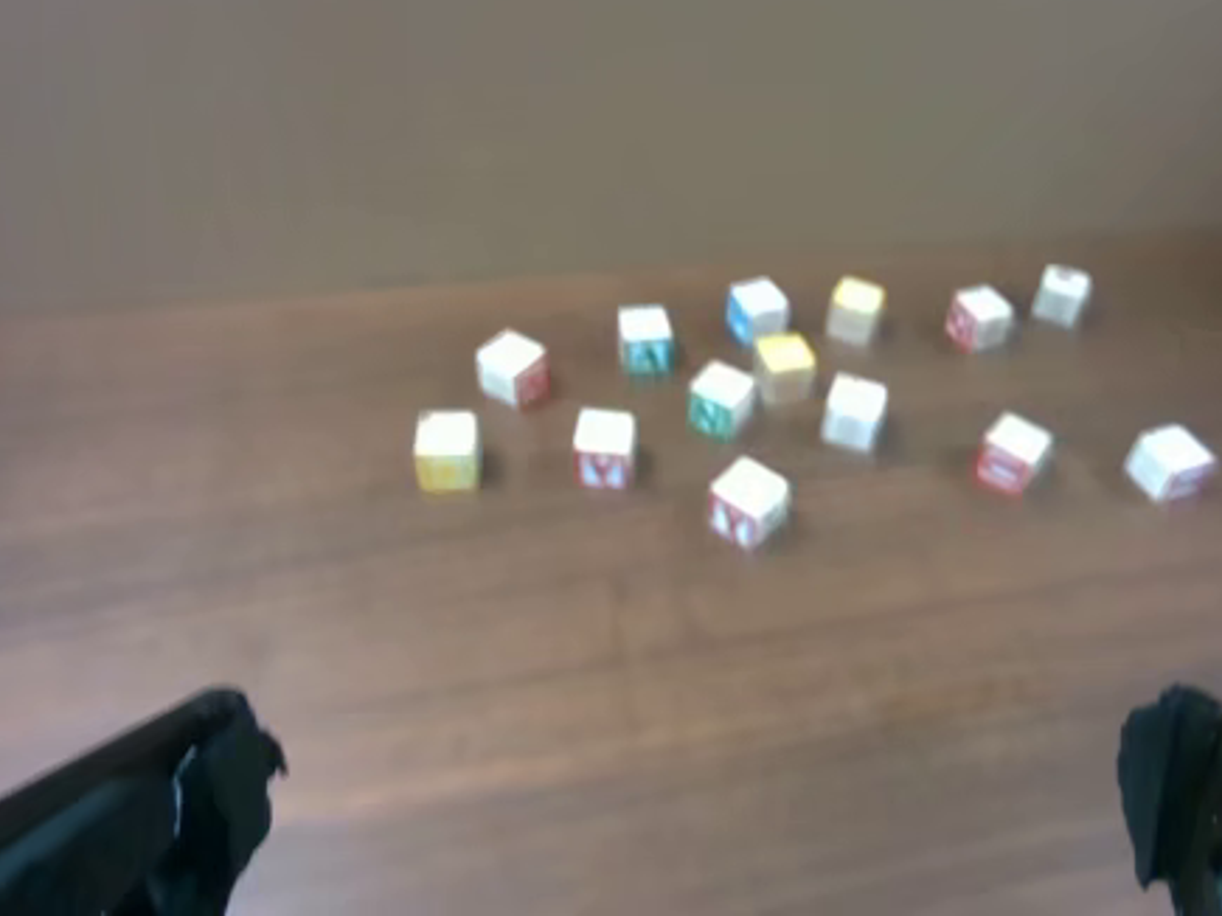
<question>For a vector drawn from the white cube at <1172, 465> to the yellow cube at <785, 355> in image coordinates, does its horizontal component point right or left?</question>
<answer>left</answer>
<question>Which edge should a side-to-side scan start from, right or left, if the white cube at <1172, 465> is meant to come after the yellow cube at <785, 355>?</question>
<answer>left</answer>
